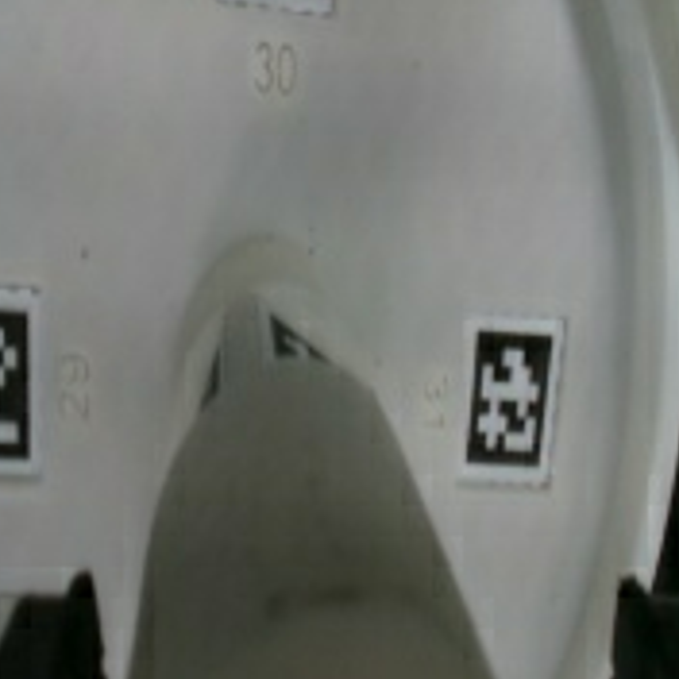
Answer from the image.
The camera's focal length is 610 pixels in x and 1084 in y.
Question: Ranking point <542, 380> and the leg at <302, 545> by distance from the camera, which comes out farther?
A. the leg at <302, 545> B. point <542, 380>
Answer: B. point <542, 380>

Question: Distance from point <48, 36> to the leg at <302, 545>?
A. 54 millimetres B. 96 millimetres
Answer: B. 96 millimetres

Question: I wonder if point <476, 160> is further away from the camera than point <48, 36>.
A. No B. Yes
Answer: B. Yes

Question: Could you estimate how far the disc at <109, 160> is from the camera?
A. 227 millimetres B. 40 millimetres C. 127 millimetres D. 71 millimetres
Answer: C. 127 millimetres

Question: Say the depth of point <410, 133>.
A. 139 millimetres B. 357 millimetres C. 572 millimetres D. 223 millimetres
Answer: A. 139 millimetres

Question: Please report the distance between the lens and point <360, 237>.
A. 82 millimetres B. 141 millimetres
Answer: B. 141 millimetres

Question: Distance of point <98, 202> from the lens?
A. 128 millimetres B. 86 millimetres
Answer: A. 128 millimetres

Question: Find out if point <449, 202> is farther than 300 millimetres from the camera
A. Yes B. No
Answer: B. No

